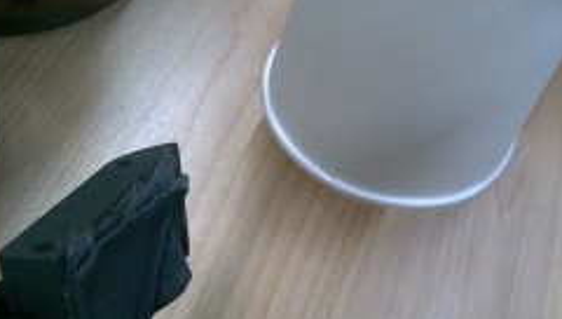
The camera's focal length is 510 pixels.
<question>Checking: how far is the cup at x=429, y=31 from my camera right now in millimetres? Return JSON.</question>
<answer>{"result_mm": 112}</answer>
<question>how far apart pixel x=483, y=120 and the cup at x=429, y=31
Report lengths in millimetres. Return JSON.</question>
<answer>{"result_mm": 33}</answer>
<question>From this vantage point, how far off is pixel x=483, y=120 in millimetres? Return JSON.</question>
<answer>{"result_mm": 130}</answer>
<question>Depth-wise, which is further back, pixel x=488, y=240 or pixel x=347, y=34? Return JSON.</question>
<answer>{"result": "pixel x=488, y=240"}</answer>
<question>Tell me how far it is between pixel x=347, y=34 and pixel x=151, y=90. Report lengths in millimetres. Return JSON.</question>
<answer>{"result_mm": 88}</answer>
